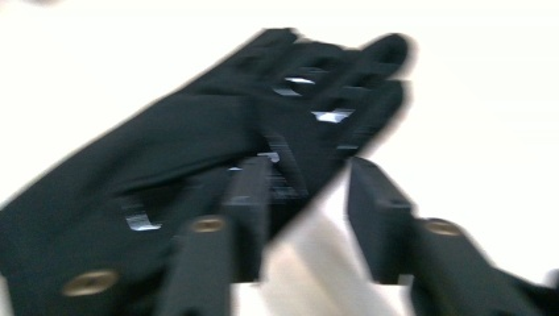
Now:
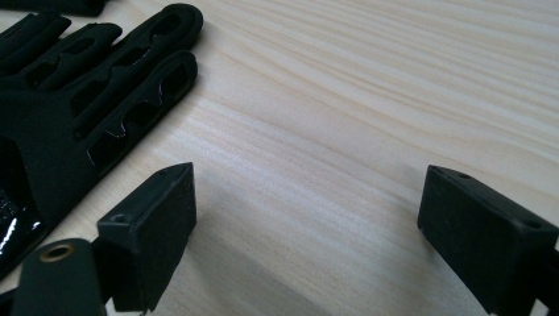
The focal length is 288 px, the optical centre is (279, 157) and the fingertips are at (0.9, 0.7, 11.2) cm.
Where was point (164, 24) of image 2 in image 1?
[379, 52]
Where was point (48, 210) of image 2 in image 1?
[309, 187]
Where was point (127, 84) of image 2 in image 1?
[356, 105]
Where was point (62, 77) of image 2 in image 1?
[306, 90]
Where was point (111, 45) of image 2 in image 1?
[339, 67]
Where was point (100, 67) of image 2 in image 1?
[334, 86]
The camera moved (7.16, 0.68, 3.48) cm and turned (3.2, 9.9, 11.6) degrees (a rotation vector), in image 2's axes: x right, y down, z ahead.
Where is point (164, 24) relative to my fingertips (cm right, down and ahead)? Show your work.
Same point in image 1: (379, 52)
Lens distortion: small
With the camera's turn undone = (379, 52) rotated by (-3.2, -9.9, -11.6) degrees = (305, 61)
Parallax in x = 305 - 164 = 141 px
Pixels from centre = 305 - 279 = 26 px
Depth = (focal length · move right - pixels from centre · move ahead) / parallax = (288 · 7.16 - 26 · 3.48) / 141 = (2062.08 - 90.48) / 141 = 1971.6 / 141 = 14.0 cm
Right of the camera = (x - centre x) · depth / focal length = (164 - 279) · 14.0 / 288 = -5.6 cm
Down from the camera = (y - centre y) · depth / focal length = (24 - 157) · 14.0 / 288 = -6.5 cm
Offset = (right, down, depth) - fingertips = (-5.6, -6.5, 14.0) - (0.9, 0.7, 11.2) = (-6.5, -7.2, 2.8) cm
Between the fingers? no
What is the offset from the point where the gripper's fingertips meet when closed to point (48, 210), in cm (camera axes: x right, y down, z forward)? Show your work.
Same point in image 1: (309, 187)
Lens distortion: small
With the camera's turn undone = (309, 187) rotated by (-3.2, -9.9, -11.6) degrees = (267, 201)
Parallax in x = 267 - 48 = 219 px
Pixels from centre = 267 - 279 = -12 px
Depth = (focal length · move right - pixels from centre · move ahead) / parallax = (288 · 7.16 - (-12) · 3.48) / 219 = (2062.08 - (-41.76)) / 219 = 2103.84 / 219 = 9.6 cm
Right of the camera = (x - centre x) · depth / focal length = (48 - 279) · 9.6 / 288 = -7.7 cm
Down from the camera = (y - centre y) · depth / focal length = (210 - 157) · 9.6 / 288 = 1.8 cm
Offset = (right, down, depth) - fingertips = (-7.7, 1.8, 9.6) - (0.9, 0.7, 11.2) = (-8.6, 1.1, -1.6) cm
Between the fingers? no
